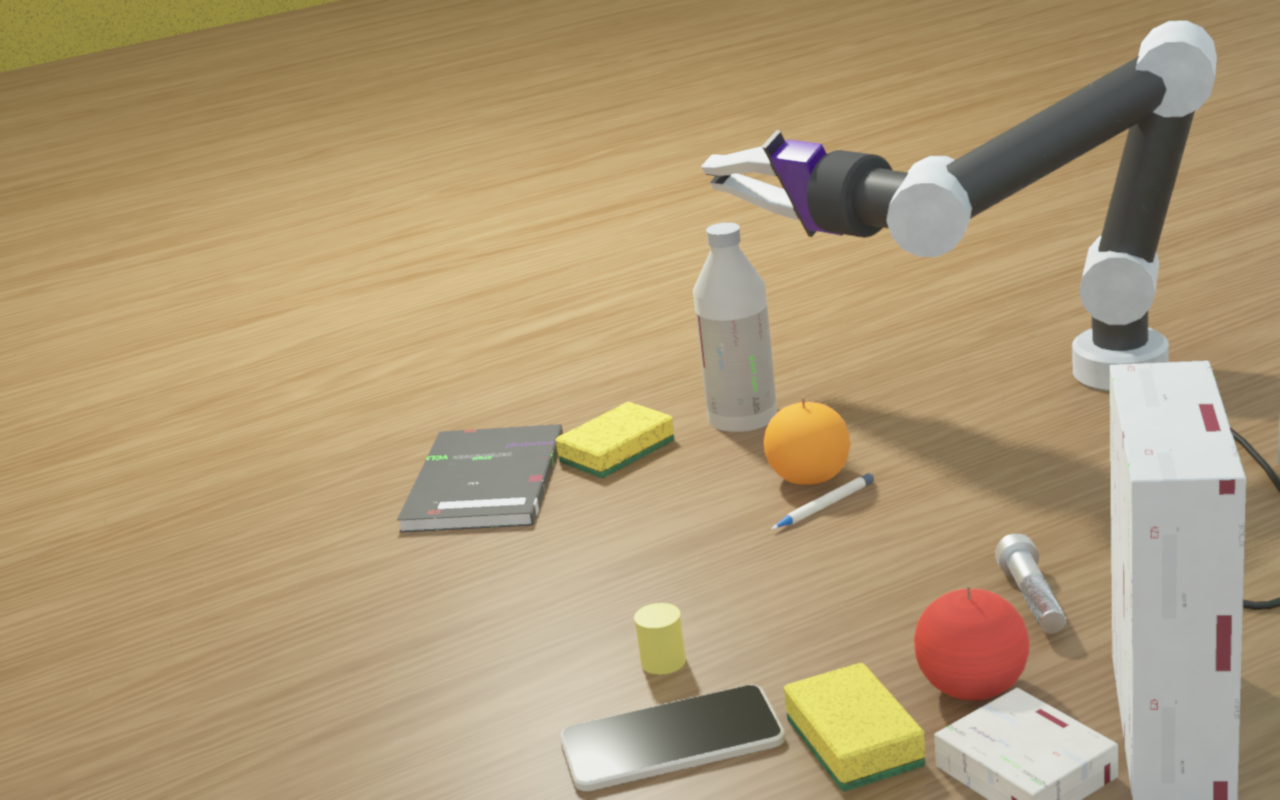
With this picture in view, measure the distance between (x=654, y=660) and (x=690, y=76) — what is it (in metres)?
1.750

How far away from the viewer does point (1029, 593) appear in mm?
1274

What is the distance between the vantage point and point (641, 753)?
1173 mm

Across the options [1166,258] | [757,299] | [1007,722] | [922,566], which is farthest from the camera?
[1166,258]

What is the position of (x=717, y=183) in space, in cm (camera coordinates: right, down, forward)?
(7.4, -20.7, 166.8)

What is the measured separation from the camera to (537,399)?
1.748 metres

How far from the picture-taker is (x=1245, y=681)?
1179 mm

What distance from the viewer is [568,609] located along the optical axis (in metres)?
1.371

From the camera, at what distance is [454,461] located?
5.283 feet

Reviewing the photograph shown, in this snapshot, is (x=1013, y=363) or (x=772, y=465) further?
(x=1013, y=363)

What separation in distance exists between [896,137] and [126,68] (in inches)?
68.93

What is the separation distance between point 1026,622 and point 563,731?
1.146 feet

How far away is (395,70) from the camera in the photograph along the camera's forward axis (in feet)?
10.365

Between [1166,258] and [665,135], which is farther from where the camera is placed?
[665,135]

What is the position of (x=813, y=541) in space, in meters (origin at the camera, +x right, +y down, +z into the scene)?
(0.141, 0.115, 1.422)

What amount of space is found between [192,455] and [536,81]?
1.394 metres

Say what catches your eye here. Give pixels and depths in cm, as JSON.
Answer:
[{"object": "bottle", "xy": [734, 336], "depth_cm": 158.5}, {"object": "phone", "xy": [670, 737], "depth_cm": 118.6}]

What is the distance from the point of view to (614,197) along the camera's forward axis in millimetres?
2320
